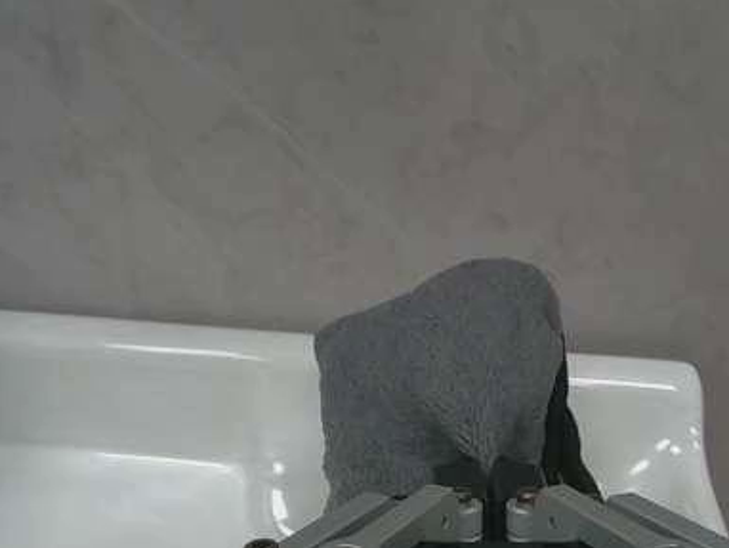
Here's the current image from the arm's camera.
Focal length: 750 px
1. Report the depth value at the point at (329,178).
Estimated at 34.5 centimeters.
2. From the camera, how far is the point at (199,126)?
Somewhere near 33.9 centimeters.
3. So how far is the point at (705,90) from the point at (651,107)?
About 2.3 centimeters, straight-line.
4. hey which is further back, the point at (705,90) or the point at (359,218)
The point at (359,218) is deeper.
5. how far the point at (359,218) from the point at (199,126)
I'd say 8.1 centimeters.
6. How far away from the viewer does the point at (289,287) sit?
I'd estimate 37.6 centimeters.
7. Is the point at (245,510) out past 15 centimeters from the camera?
yes
